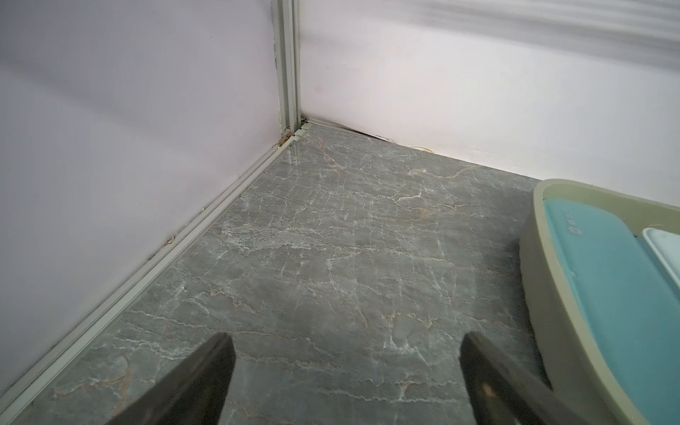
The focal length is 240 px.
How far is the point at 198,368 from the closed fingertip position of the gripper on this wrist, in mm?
50

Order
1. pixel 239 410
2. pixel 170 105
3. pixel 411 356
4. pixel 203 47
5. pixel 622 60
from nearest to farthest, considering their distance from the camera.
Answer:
pixel 239 410 < pixel 411 356 < pixel 170 105 < pixel 203 47 < pixel 622 60

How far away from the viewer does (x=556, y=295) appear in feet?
0.534

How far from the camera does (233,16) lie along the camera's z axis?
30.5 centimetres

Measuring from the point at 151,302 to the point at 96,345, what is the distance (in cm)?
3.8

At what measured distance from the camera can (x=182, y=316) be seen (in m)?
0.193

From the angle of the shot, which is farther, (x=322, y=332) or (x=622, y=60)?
(x=622, y=60)

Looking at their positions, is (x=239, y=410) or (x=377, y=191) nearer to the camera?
(x=239, y=410)

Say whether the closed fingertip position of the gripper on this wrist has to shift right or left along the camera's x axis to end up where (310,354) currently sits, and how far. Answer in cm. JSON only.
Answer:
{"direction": "left", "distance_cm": 2.4}

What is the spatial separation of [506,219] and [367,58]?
0.309 metres

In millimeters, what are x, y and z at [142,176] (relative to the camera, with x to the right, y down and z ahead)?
(-205, -31, 245)

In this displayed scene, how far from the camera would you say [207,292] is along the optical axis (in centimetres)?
20.9

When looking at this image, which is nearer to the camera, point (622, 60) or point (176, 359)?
point (176, 359)

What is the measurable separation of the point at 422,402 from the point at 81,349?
24.8cm

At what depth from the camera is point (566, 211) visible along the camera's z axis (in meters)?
0.246

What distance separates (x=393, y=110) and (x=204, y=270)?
14.49 inches

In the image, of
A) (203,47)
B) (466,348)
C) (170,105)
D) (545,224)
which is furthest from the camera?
(203,47)

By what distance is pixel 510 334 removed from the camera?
0.204 meters

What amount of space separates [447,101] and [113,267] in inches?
18.91

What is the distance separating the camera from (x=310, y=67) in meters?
0.427

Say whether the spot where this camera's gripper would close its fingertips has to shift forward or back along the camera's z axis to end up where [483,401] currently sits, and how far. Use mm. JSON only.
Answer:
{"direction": "back", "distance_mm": 18}

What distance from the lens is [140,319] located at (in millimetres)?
189

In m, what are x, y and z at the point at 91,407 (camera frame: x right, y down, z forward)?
(-0.158, 0.117, 0.150)

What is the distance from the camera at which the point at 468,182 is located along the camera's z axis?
35.9 centimetres

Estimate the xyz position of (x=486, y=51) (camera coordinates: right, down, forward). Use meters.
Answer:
(0.206, -0.213, 0.342)

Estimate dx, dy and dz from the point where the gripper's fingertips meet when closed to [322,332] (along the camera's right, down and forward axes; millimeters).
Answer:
(-16, 42, 98)

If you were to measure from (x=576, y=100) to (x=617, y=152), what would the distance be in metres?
0.106
